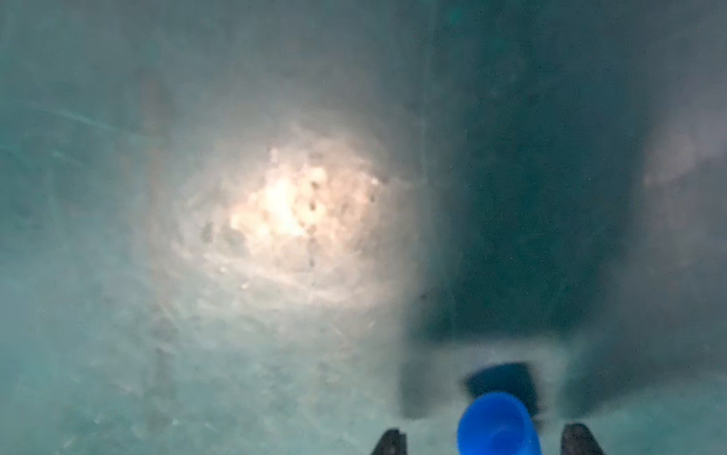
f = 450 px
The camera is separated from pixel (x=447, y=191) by 7.0 cm.
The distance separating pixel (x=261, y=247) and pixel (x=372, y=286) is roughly 2.0 cm.
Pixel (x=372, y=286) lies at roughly 8.4 cm from the camera.
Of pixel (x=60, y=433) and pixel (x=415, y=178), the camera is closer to pixel (x=415, y=178).
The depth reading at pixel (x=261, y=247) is 8.4 cm.
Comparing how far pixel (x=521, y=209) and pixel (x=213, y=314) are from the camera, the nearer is pixel (x=521, y=209).
